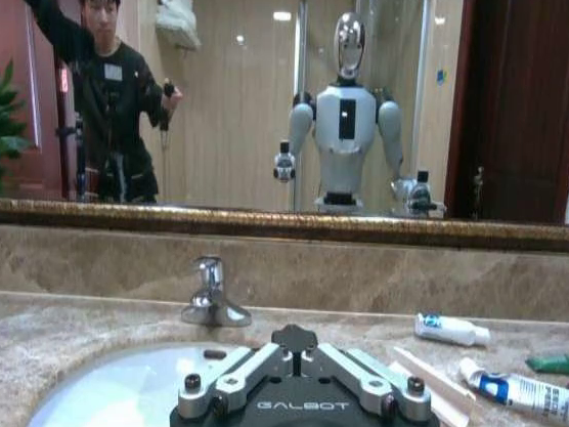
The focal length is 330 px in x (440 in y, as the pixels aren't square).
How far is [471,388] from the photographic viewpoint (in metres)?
0.553

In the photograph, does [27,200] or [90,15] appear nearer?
[27,200]

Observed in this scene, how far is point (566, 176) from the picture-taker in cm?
119.7

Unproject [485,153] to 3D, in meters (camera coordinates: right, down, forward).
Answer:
(0.972, -0.219, 1.646)

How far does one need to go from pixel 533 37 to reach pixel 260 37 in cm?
176.6

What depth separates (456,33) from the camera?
6.009 feet

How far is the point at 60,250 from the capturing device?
751 mm

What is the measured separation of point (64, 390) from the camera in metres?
0.543

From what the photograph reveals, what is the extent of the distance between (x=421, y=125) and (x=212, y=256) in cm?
175.9

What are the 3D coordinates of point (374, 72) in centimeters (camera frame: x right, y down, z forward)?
(69.0, -82.5, 263.7)

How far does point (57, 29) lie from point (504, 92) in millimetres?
1983

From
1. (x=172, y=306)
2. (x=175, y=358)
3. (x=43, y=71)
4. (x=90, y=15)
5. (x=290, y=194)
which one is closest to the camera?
(x=175, y=358)

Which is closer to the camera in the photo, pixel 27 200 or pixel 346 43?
pixel 27 200

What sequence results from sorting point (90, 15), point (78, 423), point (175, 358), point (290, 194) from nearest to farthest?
point (78, 423) < point (175, 358) < point (90, 15) < point (290, 194)

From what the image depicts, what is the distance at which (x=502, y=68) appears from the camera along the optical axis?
1.573 meters

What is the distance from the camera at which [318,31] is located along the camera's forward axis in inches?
102.67

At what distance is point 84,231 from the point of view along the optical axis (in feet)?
2.459

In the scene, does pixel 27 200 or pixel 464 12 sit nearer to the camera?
pixel 27 200

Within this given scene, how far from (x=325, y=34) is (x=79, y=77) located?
181.8cm

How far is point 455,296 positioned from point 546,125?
0.908 m

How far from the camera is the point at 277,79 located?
260.6 cm

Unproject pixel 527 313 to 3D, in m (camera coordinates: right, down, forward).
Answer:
(0.552, 0.172, 0.765)

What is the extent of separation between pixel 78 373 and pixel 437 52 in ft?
6.827
